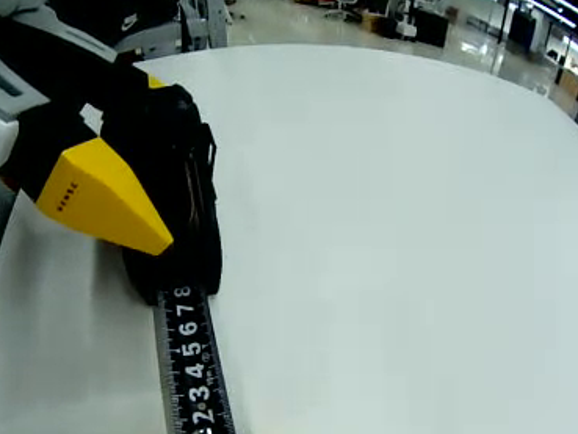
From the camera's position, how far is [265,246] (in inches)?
7.22

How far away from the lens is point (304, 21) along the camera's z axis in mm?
3812

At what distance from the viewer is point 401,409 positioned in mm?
126

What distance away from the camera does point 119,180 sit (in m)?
0.100

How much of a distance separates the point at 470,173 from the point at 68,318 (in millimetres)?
329

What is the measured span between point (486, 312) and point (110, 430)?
0.210 meters

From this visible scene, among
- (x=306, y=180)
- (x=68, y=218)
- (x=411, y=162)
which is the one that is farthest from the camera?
(x=411, y=162)

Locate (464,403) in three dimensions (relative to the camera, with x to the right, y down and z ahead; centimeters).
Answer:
(9.4, 8.4, 13.0)

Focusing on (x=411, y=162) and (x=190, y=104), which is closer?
(x=190, y=104)

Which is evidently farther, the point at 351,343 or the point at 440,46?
the point at 440,46

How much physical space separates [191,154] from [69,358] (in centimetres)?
11.2

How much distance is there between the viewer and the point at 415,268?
18.5 cm

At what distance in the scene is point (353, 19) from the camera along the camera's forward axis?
4.106 metres

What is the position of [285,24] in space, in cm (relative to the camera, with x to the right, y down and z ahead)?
(9.9, -237.5, 358.8)

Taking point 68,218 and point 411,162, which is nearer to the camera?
point 68,218

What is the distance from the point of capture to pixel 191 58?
41.9 centimetres

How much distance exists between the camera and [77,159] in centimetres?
8.9

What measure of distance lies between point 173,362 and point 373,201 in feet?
0.539

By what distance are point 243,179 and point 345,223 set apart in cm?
7.4

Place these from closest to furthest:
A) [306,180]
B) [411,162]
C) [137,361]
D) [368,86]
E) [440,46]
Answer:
1. [137,361]
2. [306,180]
3. [411,162]
4. [368,86]
5. [440,46]

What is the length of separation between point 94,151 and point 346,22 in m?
4.938

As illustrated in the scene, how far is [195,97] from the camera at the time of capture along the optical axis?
1.040ft

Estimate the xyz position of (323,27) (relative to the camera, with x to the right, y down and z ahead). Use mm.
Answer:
(548, -2360, 3632)
